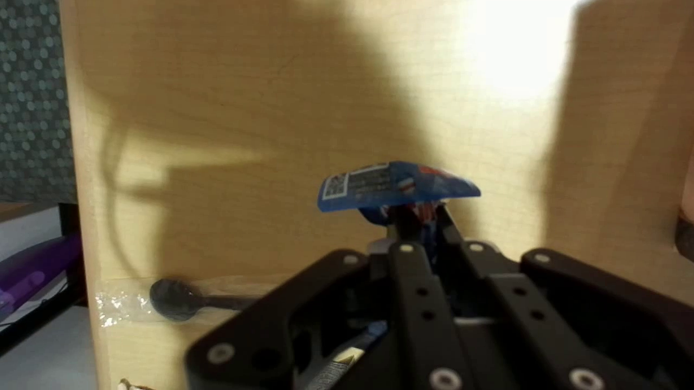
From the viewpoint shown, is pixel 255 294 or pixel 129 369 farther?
pixel 129 369

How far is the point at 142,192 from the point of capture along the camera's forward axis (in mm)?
315

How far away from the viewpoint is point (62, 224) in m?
1.117

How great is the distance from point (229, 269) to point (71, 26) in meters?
0.215

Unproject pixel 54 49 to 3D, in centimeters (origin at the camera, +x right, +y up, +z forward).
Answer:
(-44.7, 22.3, 60.4)

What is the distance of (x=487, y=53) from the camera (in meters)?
0.264

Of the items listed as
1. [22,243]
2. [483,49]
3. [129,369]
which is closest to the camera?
[483,49]

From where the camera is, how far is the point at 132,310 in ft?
1.090

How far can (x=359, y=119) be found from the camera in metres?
0.282

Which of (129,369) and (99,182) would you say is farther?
(129,369)

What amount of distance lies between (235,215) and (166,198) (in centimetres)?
5.8

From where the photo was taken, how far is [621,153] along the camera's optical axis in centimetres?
26.6

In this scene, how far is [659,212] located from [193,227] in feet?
1.103

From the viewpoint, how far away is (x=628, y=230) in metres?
0.273

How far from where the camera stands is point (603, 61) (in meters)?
0.256

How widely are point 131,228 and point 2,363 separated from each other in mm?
867

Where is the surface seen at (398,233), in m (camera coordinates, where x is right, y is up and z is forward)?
(0.018, -0.013, 0.143)

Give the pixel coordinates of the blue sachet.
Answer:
[373,189]
